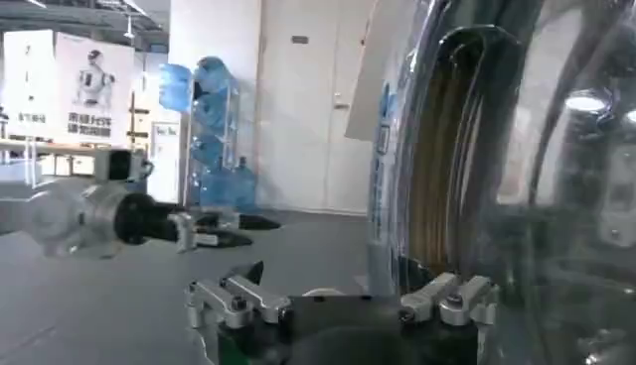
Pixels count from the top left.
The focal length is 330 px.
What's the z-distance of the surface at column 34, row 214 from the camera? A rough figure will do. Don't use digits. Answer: Thirty-eight centimetres.
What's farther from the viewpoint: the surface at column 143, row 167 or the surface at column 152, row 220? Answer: The surface at column 143, row 167.
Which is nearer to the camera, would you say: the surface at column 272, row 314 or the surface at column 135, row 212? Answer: The surface at column 272, row 314.
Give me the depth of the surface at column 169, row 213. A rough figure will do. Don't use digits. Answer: Forty centimetres.
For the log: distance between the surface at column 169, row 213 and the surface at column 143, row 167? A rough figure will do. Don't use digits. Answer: Eleven centimetres.
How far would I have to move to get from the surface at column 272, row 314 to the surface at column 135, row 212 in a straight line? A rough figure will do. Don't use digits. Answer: Thirty-four centimetres.
